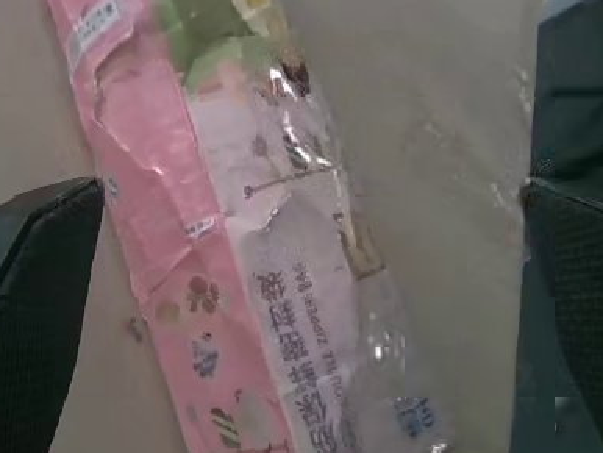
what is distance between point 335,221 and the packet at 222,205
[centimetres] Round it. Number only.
3

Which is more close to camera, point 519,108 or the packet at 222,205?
packet at 222,205

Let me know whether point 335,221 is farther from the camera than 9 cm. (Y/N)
Y

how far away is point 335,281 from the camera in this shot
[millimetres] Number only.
160

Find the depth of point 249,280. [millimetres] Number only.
147

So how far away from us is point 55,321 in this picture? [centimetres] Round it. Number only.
8

